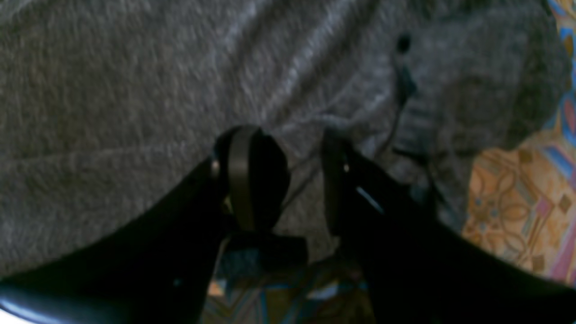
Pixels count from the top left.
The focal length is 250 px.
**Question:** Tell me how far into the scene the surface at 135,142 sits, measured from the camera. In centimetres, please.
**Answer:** About 12.0 centimetres

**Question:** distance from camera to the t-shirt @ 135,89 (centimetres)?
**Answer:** About 12.2 centimetres

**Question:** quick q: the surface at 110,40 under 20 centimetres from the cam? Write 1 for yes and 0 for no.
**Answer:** 1

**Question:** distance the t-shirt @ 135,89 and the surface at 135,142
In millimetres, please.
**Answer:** About 26 millimetres

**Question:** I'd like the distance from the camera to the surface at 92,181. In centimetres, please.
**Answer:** About 11.9 centimetres

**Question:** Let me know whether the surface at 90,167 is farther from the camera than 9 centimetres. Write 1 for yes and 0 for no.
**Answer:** 1

